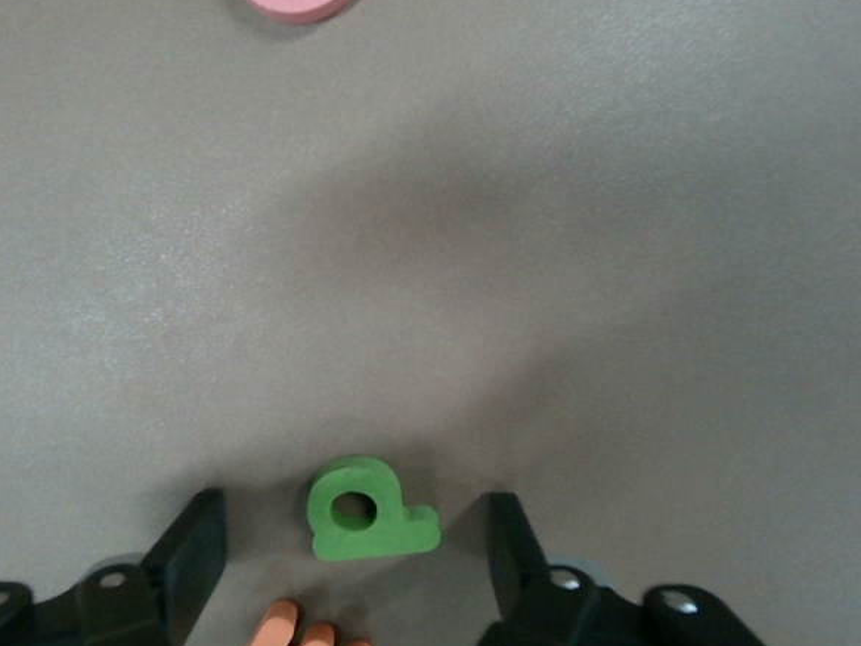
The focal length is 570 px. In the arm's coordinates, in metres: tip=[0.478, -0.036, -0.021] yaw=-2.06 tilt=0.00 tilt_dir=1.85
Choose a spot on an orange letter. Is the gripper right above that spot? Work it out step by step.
Orange letter: at (309, 643)
Spot straight below the gripper: (357, 534)
Gap right in the image ≈ -0.012 m
Gap up in the image ≈ -0.020 m
Image right, in the arm's axes = (cos(yaw), sin(yaw)) = (cos(-2.06), sin(-2.06)) = (-0.470, -0.883)
Image up, in the arm's axes = (-sin(yaw), cos(yaw)) = (0.883, -0.470)
Move = gap right × image right + gap up × image up = -0.012 × (-0.470, -0.883) + (-0.020) × (0.883, -0.470) = (-0.012, 0.020) m
Target = tip + move = (0.478, -0.036) + (-0.012, 0.020) = (0.466, -0.016) m
Distance to move = √((-0.012)² + 0.020²) = 0.023 m
Lined up (within 0.02 m)? 0.023 ≥ 0.02, so no
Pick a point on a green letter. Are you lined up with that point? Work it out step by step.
Green letter: at (364, 512)
Spot straight below the gripper: (357, 534)
Gap right in the image ≈ 0.003 m
Gap up in the image ≈ 0.013 m
Image right, in the arm's axes = (cos(yaw), sin(yaw)) = (cos(-2.06), sin(-2.06)) = (-0.470, -0.883)
Image up, in the arm's axes = (-sin(yaw), cos(yaw)) = (0.883, -0.470)
Move = gap right × image right + gap up × image up = 0.003 × (-0.470, -0.883) + 0.013 × (0.883, -0.470) = (0.010, -0.009) m
Target = tip + move = (0.478, -0.036) + (0.010, -0.009) = (0.488, -0.045) m
Distance to move = √(0.010² + (-0.009)²) = 0.013 m
Lined up (within 0.02 m)? 0.013 < 0.02, so yes
